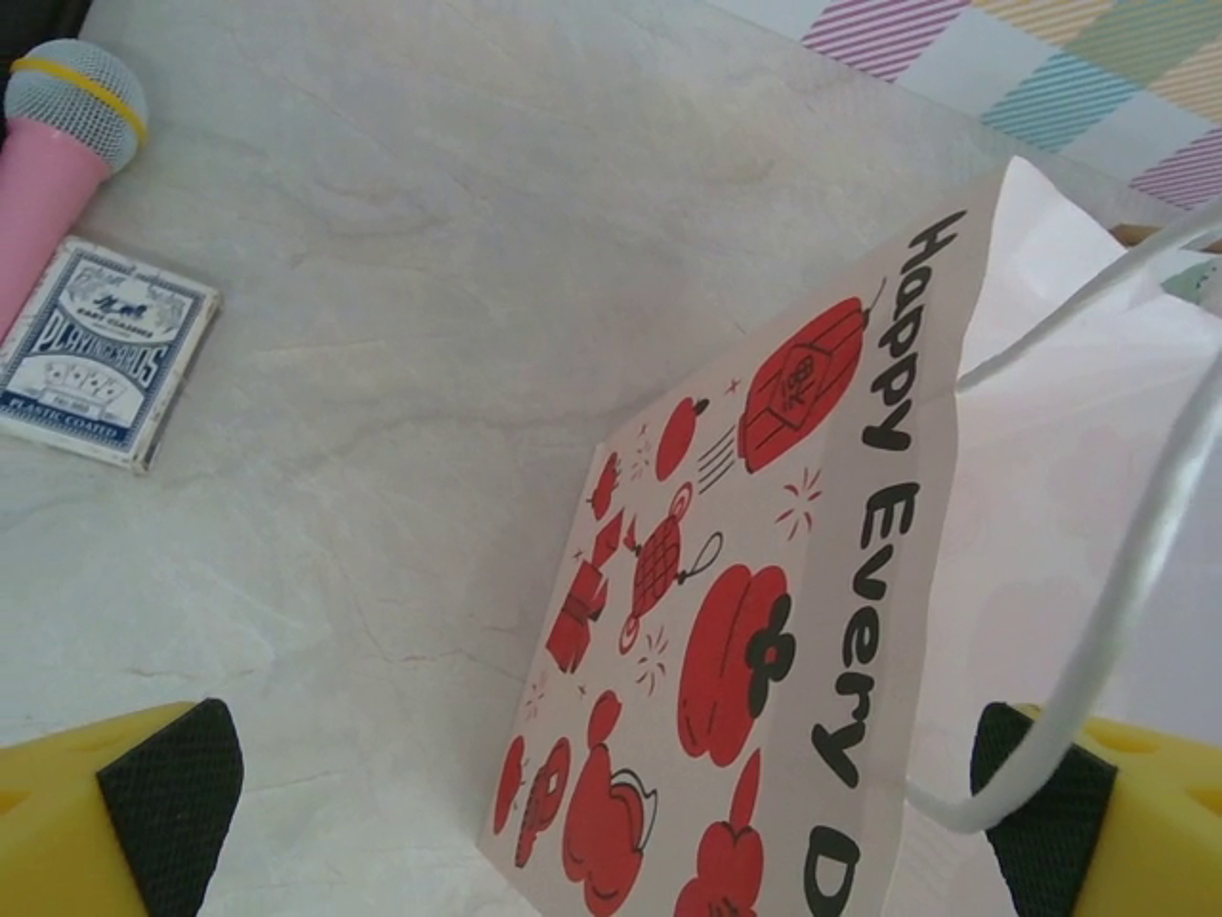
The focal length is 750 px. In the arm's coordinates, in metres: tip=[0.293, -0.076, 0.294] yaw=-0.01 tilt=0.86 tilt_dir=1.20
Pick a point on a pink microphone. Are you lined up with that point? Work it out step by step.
Pink microphone: at (48, 161)
Where the gripper would land if it went straight down: (370, 725)
Error right in the image ≈ -0.158 m
Error up in the image ≈ 0.225 m
Image right, in the arm's axes = (cos(yaw), sin(yaw)) = (cos(-0.01), sin(-0.01)) = (1.000, -0.010)
Image up, in the arm's axes = (-sin(yaw), cos(yaw)) = (0.010, 1.000)
Move = error right * image right + error up * image up = -0.158 * (1.000, -0.010) + 0.225 * (0.010, 1.000) = (-0.156, 0.227) m
Goal = tip + move = (0.293, -0.076) + (-0.156, 0.227) = (0.137, 0.151) m
Distance to move = sqrt((-0.156)^2 + 0.227^2) = 0.275 m
Lined up (within 0.02 m)? 0.275 >= 0.02, so no
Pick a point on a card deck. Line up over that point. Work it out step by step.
Card deck: at (86, 348)
Where the gripper would land if it went straight down: (370, 725)
Error right in the image ≈ -0.135 m
Error up in the image ≈ 0.153 m
Image right, in the arm's axes = (cos(yaw), sin(yaw)) = (cos(-0.01), sin(-0.01)) = (1.000, -0.010)
Image up, in the arm's axes = (-sin(yaw), cos(yaw)) = (0.010, 1.000)
Move = error right * image right + error up * image up = -0.135 * (1.000, -0.010) + 0.153 * (0.010, 1.000) = (-0.133, 0.154) m
Goal = tip + move = (0.293, -0.076) + (-0.133, 0.154) = (0.160, 0.078) m
Distance to move = sqrt((-0.133)^2 + 0.154^2) = 0.203 m
Lined up to begin with (within 0.02 m)? 0.203 >= 0.02, so no
